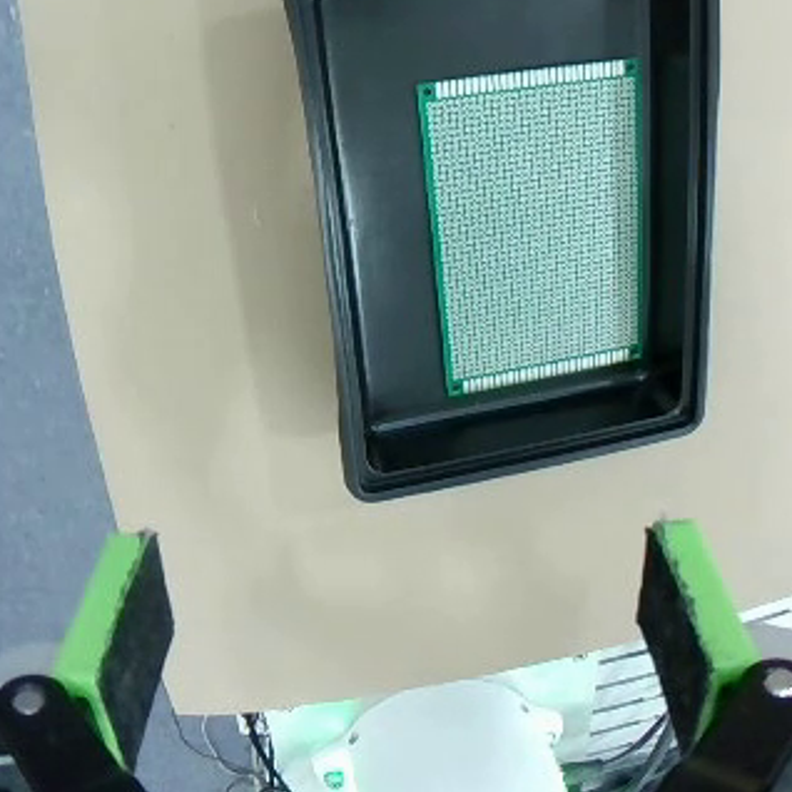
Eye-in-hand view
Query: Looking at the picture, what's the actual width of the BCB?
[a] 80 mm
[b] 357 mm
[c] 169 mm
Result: [a]
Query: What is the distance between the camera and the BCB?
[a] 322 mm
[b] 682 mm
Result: [a]
